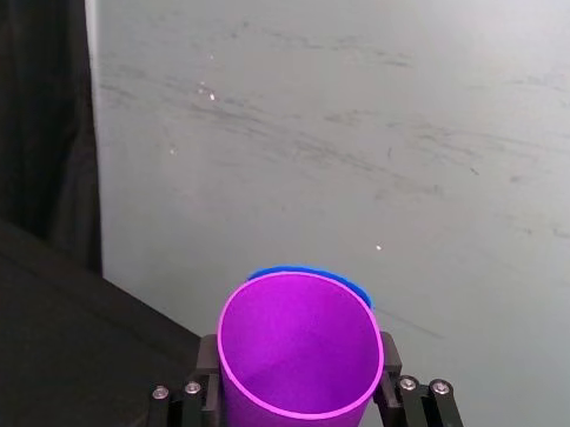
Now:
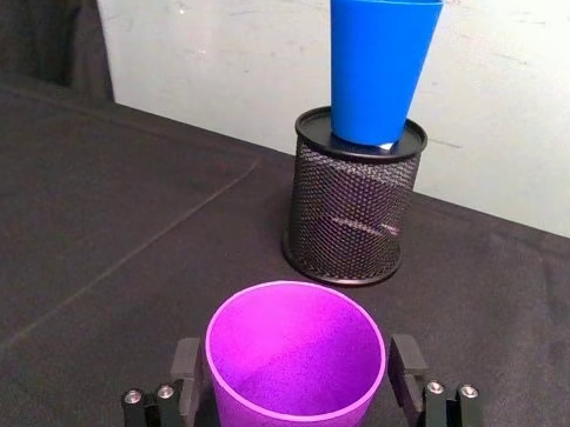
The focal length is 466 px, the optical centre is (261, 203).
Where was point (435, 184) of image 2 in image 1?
[414, 371]
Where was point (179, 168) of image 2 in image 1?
[106, 376]
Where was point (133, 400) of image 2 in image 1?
on the gripper
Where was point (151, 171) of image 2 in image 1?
[73, 377]
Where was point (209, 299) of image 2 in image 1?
out of view
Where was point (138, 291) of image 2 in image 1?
out of view
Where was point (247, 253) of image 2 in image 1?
out of view
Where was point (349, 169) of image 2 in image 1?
out of view
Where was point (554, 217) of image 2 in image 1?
out of view
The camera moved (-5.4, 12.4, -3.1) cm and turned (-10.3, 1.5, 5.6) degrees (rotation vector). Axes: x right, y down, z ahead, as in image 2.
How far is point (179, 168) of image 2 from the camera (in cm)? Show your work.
Same point in image 1: (106, 376)
Lens distortion: small
Without the rotation = (106, 376) rotated by (10.3, -1.5, -5.6) degrees = (114, 301)
Parallax in y = 301 - 168 = 133 px
Pixels from centre = 301 - 203 = 98 px
Depth = (focal length * move down - pixels from centre * move ahead) / parallax = (466 * 12.4 - 98 * (-3.1)) / 133 = (5778.4 - (-303.8)) / 133 = 6082.2 / 133 = 45.7 cm
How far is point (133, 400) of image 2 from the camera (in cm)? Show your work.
Same point in image 1: it moves with the camera, so can't triangulate
Estimated depth ~ 13.5 cm
